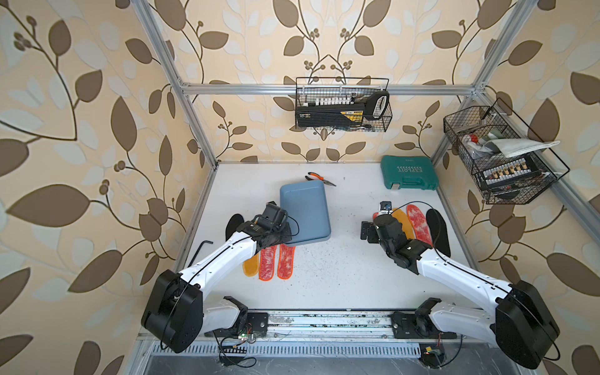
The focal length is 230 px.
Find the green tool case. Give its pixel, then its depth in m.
(399, 172), 1.129 m
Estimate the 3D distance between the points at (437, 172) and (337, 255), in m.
0.759
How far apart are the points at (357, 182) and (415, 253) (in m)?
0.581
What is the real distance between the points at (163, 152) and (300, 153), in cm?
62.1
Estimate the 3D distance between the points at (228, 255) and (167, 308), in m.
0.143
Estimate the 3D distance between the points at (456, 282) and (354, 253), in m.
0.445
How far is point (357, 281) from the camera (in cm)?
85.0
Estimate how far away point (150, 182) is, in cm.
79.1
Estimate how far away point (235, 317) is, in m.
0.632
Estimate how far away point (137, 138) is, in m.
0.731
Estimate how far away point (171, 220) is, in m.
0.916
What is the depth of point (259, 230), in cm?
61.2
